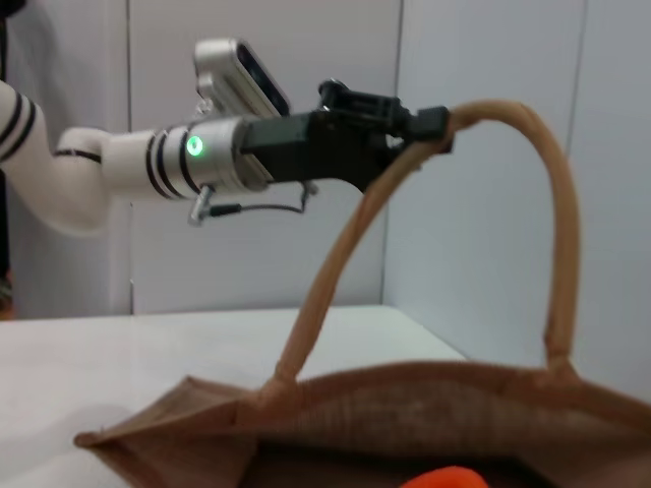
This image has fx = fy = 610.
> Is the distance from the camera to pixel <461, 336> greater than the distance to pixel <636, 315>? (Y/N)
Y
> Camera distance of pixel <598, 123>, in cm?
57.3
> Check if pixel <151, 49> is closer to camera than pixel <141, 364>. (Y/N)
N
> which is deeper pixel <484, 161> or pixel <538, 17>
pixel <484, 161>
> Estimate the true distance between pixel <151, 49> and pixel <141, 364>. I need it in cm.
43.4
